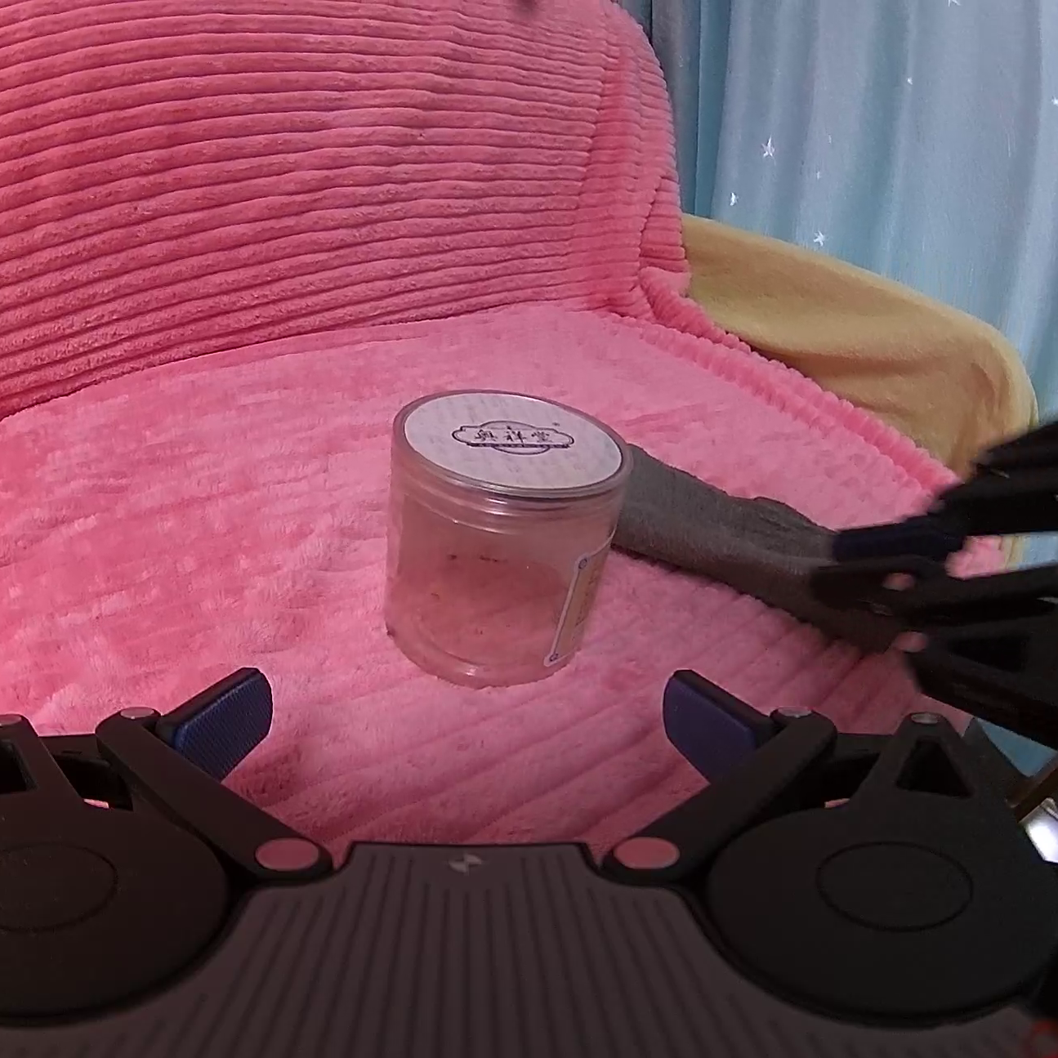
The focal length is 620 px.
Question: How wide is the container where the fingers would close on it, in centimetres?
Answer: ~7.3 centimeters

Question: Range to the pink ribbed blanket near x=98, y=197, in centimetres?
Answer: ~34.0 centimeters

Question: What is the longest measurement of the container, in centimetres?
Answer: ~10.6 centimeters

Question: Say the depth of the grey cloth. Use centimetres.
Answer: ~25.2 centimeters

